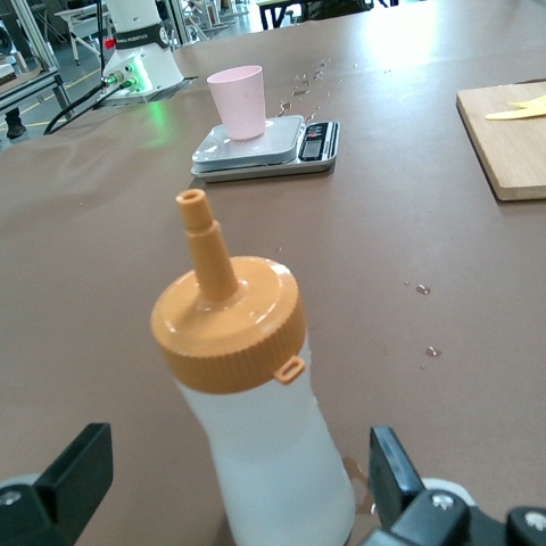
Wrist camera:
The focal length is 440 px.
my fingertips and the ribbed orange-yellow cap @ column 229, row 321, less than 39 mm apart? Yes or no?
no
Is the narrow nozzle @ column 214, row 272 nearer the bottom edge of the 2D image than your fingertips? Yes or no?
no
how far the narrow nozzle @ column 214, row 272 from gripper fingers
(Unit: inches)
2.6
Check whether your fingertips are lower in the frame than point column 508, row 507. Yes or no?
no
